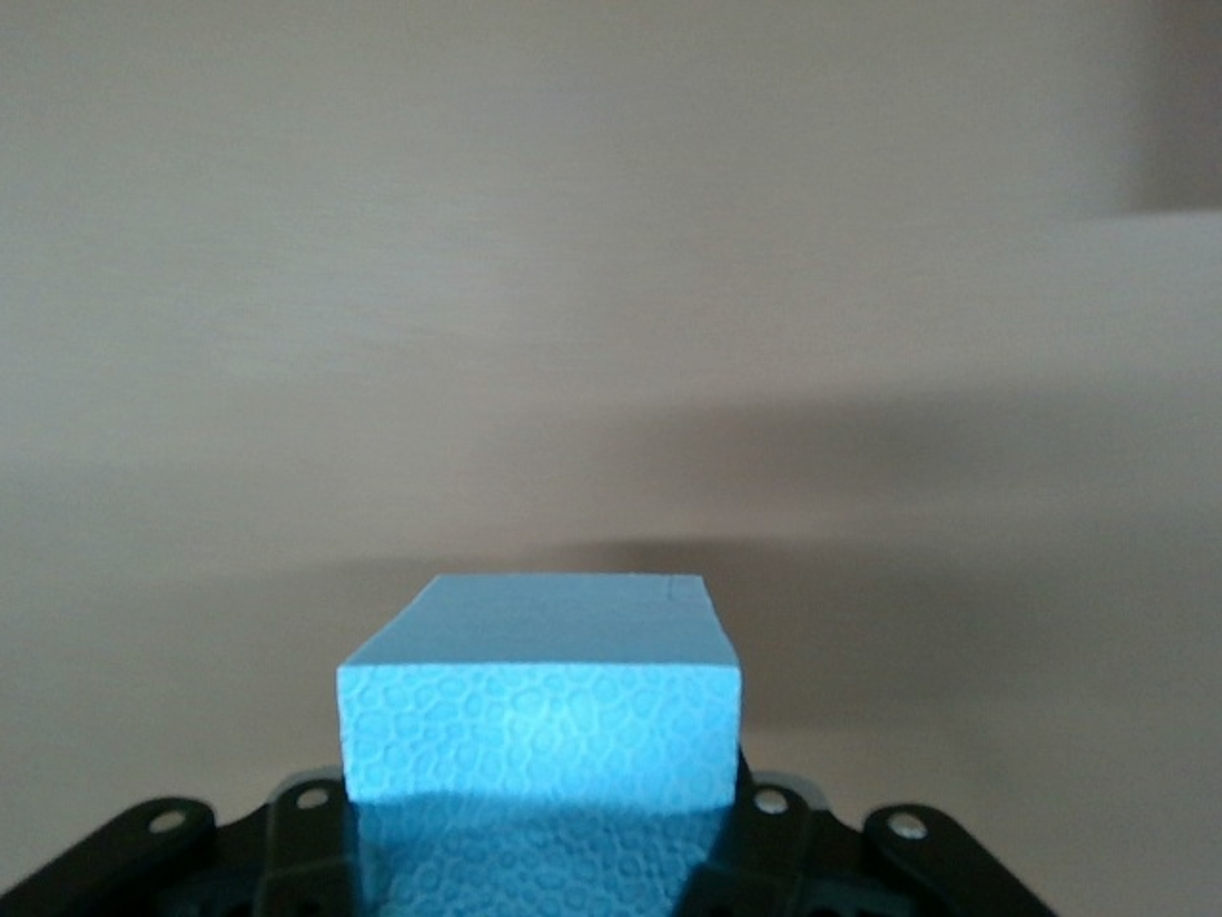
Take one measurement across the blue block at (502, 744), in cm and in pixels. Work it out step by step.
Physical span ≈ 6.0 cm
Edges: (343, 746), (736, 743)
Span in the image = √((736 − 343)² + (746 − 743)²) = 393 px
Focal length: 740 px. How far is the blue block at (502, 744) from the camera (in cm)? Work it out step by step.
Distance from the camera = focal length × physical span / span in the image = 740 × 6.0 / 393 = 11.3 cm
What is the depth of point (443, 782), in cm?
11.3
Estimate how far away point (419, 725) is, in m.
0.112
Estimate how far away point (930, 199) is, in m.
0.220
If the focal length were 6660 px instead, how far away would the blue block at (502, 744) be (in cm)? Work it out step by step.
Distance from the camera = focal length × physical span / span in the image = 6660 × 6.0 / 393 = 101.7 cm
